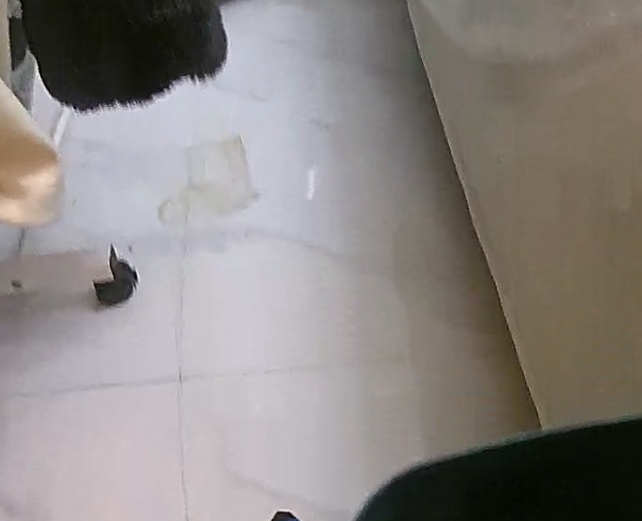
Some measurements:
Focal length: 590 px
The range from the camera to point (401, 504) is 25.1 centimeters.
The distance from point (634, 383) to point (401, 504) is 17.9 centimeters.
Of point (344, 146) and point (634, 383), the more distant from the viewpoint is point (344, 146).
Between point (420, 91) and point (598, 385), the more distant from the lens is point (420, 91).
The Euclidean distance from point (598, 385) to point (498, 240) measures 20.8 centimeters.
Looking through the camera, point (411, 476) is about 23.3 centimeters away.
